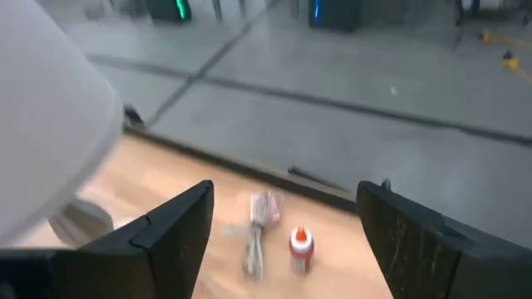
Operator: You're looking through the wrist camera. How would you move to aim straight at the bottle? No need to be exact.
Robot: 0.04 metres to the right and 0.18 metres down
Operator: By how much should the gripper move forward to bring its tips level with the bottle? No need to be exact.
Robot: 0.19 metres
